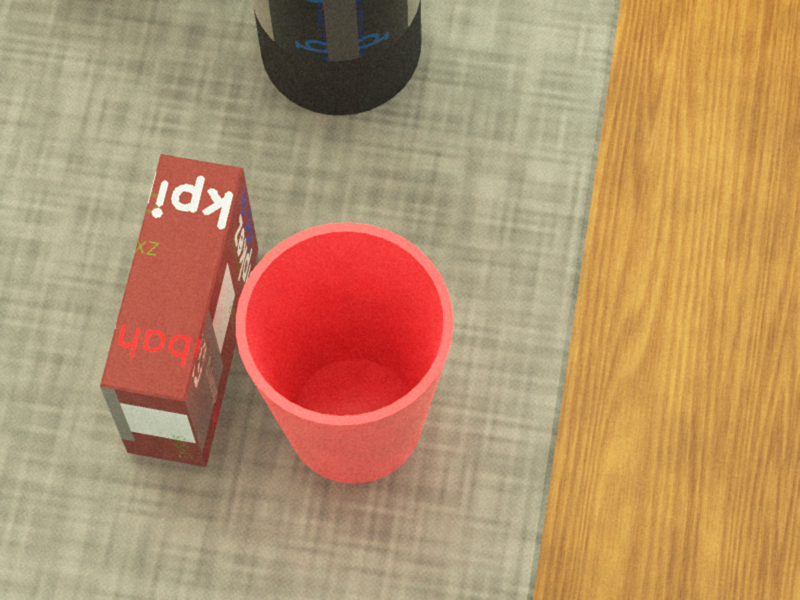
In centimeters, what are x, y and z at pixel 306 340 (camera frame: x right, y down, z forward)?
(-3.2, 1.4, 74.7)

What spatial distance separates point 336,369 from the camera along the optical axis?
0.77 metres

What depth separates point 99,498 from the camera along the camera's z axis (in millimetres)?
758

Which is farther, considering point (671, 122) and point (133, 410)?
point (671, 122)

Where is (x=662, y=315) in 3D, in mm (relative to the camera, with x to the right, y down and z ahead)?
(204, 12, 1718)

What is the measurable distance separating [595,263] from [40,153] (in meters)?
0.97

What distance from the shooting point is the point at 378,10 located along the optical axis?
0.75m

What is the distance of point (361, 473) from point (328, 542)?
0.03m

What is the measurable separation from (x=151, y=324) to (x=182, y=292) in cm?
1.5

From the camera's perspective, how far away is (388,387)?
0.77 metres

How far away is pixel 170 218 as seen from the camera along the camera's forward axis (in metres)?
0.72

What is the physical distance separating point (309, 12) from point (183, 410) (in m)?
0.14

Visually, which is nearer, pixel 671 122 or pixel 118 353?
pixel 118 353

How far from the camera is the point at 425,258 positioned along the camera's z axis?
2.265ft

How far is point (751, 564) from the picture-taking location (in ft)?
5.39

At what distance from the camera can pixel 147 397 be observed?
2.301ft

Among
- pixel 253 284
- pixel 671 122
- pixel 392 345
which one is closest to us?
pixel 253 284
